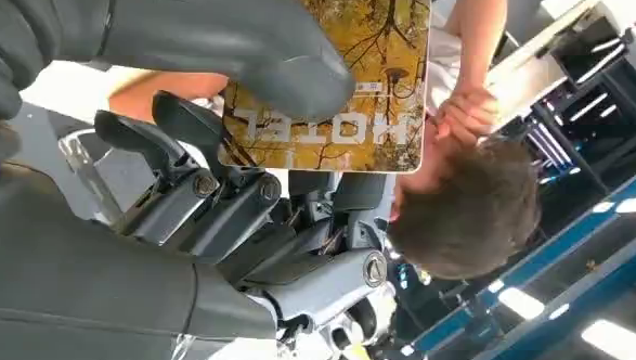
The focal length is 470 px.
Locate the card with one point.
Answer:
[344,20]

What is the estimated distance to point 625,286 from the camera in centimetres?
351.9

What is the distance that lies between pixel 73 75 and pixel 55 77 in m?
0.019

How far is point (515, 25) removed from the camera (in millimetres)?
2561

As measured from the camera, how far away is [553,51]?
278.9 centimetres

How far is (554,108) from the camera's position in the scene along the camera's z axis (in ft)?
19.369

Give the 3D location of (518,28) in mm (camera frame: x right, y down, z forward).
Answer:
(1134, -855, 2552)

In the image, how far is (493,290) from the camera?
166.12 inches

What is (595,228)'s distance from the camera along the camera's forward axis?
4015mm

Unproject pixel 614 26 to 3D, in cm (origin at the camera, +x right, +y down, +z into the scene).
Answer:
(175.1, -90.4, 261.9)

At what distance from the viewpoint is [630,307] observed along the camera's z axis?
3399 mm

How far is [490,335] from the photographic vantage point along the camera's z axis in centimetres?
385.7
